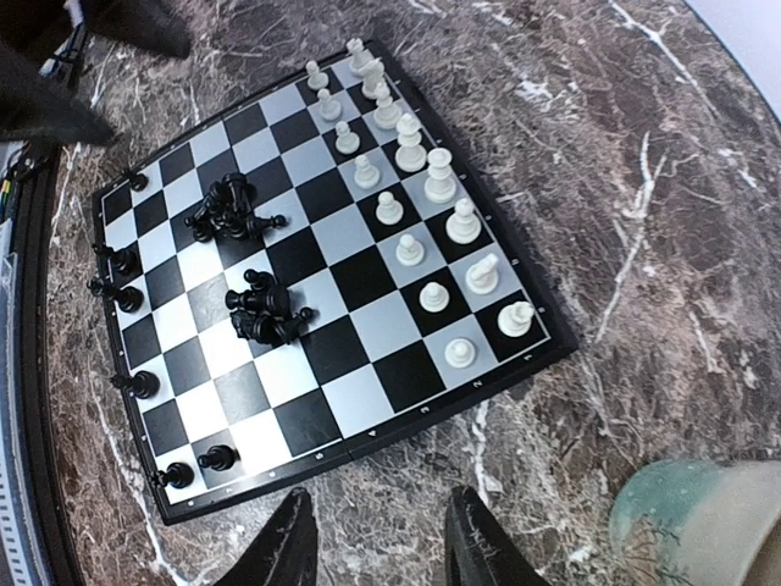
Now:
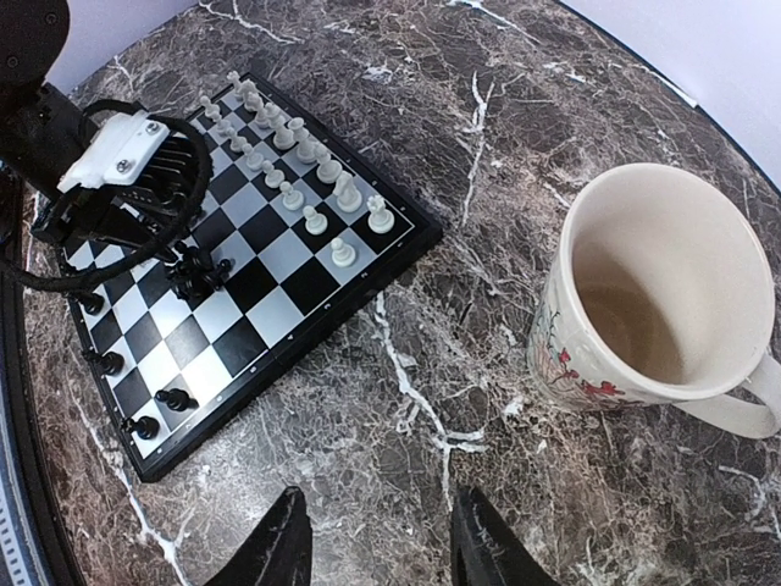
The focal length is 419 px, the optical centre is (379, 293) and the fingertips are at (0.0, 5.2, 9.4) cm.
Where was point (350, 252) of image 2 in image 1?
[469, 350]
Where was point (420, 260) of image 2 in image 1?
[540, 373]
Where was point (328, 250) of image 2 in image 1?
[442, 340]
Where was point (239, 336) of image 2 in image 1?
[309, 410]
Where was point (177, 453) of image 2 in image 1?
[210, 507]
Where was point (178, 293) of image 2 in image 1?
[239, 330]
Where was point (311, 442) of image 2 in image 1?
[366, 540]
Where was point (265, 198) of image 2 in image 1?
[372, 235]
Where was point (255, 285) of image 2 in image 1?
[340, 352]
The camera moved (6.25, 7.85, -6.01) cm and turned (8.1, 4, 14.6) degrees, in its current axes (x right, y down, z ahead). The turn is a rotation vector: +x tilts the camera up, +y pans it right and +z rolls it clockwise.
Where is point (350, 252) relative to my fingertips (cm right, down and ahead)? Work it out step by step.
Same point in image 1: (469, 350)
Lens distortion: small
Corrected for the turn = (469, 350) rotated by (-8.1, -4, -14.6) degrees = (460, 389)
Parallax in y = 389 − 252 = 137 px
Pixels from centre = 389 − 293 = 96 px
Depth = (focal length × move down − pixels from centre × move ahead) / parallax = (419 × 7.85 − 96 × (-6.01)) / 137 = (3289.15 − (-576.96)) / 137 = 3866.11 / 137 = 28.2 cm
Right of the camera = (x − centre x) × depth / focal length = (350 − 379) × 28.2 / 419 = -2.0 cm
Down from the camera = (y − centre y) × depth / focal length = (252 − 293) × 28.2 / 419 = -2.8 cm
From the fingertips = (right, down, depth) − fingertips = (-2.0, -2.8, 28.2) − (0.0, 5.2, 9.4) = (-2.0, -8.0, 18.8) cm
Between the fingers? no
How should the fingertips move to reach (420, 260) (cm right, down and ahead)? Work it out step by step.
Same point in image 1: (540, 373)
Lens distortion: small
Corrected for the turn = (540, 373) rotated by (-8.1, -4, -14.6) degrees = (534, 392)
Parallax in y = 392 − 260 = 132 px
Pixels from centre = 392 − 293 = 99 px
Depth = (focal length × move down − pixels from centre × move ahead) / parallax = (419 × 7.85 − 99 × (-6.01)) / 132 = (3289.15 − (-594.99)) / 132 = 3884.14 / 132 = 29.4 cm
Right of the camera = (x − centre x) × depth / focal length = (420 − 379) × 29.4 / 419 = 2.9 cm
Down from the camera = (y − centre y) × depth / focal length = (260 − 293) × 29.4 / 419 = -2.3 cm
From the fingertips = (right, down, depth) − fingertips = (2.9, -2.3, 29.4) − (0.0, 5.2, 9.4) = (2.9, -7.5, 20.0) cm
Between the fingers? no
